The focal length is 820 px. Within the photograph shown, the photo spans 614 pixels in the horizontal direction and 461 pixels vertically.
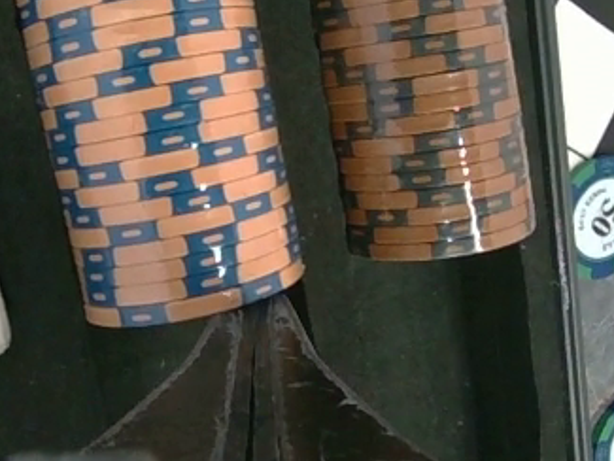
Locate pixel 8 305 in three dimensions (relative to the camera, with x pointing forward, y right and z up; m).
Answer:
(0.132, -0.049, -0.012)

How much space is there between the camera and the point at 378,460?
76mm

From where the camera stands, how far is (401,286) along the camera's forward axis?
192 mm

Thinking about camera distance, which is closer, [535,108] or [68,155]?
[68,155]

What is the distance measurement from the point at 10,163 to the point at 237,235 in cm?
3.8

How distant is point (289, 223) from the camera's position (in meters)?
0.141

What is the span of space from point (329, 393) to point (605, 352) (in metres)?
0.209

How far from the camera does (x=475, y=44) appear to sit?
145mm

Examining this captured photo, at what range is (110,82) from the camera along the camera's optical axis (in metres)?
0.121

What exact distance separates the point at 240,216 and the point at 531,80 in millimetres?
79

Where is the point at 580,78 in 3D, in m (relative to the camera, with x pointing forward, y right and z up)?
(0.248, 0.082, 0.046)

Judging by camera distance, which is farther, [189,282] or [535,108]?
[535,108]

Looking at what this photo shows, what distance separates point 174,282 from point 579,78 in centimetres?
16.6

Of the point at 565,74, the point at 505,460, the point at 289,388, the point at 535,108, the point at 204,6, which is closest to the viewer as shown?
the point at 289,388

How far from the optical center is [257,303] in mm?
133

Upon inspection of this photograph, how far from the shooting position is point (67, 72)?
0.402ft

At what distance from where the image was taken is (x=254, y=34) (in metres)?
0.133

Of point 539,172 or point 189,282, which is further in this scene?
point 539,172

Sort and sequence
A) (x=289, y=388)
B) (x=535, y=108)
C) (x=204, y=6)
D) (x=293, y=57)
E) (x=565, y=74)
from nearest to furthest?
(x=289, y=388) < (x=204, y=6) < (x=293, y=57) < (x=535, y=108) < (x=565, y=74)

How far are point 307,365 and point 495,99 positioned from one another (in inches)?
2.73

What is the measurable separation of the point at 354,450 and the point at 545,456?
0.420ft

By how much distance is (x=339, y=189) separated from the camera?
155 millimetres

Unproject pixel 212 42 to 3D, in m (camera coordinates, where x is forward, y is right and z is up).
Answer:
(0.124, -0.015, 0.029)
